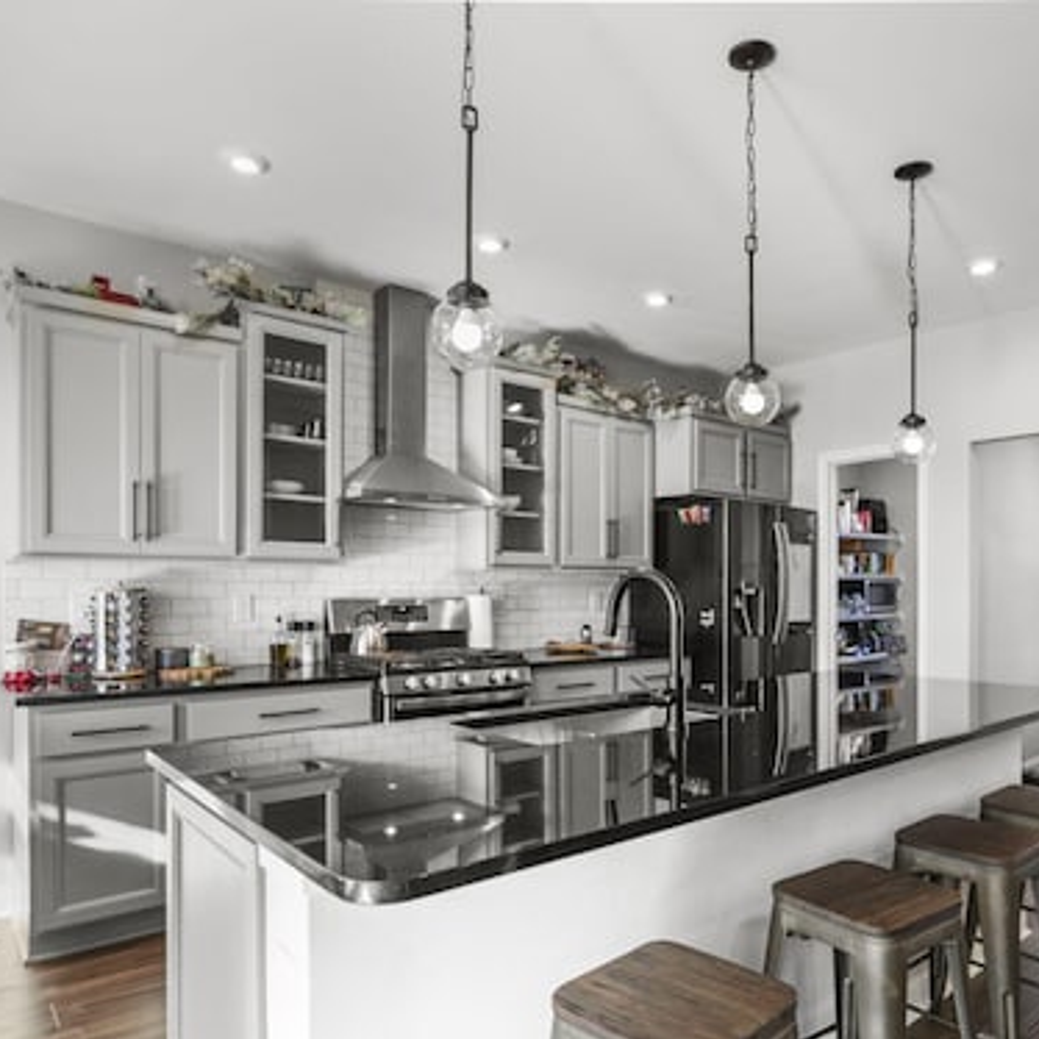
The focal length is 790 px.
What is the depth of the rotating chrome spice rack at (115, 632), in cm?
322.3
